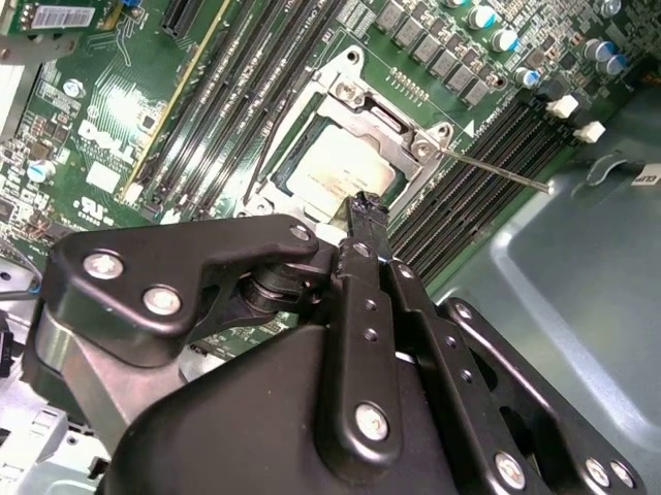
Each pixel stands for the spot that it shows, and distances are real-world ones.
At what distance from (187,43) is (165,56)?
0.037 feet

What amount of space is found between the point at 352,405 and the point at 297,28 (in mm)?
160

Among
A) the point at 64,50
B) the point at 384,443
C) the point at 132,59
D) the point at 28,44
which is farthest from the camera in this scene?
the point at 132,59

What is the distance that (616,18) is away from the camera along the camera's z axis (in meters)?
0.176

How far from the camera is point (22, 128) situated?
186 millimetres

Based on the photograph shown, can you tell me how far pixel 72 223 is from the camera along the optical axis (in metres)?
0.211

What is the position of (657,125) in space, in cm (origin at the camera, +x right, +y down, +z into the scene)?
(14.3, -5.3, 17.6)

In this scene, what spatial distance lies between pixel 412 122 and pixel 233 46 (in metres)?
0.086

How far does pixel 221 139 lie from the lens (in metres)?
0.191

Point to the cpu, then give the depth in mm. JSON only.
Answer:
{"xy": [336, 170], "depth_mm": 196}

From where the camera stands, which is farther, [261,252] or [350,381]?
[261,252]

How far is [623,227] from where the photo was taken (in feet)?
0.557

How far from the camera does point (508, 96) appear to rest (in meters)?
0.190

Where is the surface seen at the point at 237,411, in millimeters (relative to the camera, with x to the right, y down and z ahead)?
(-14, 25, 61)

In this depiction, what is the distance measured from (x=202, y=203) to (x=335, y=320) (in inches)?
5.47

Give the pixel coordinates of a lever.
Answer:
(501, 171)

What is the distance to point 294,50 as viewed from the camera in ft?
0.575

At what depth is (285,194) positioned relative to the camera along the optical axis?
202 mm

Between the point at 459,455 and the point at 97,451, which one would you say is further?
the point at 97,451
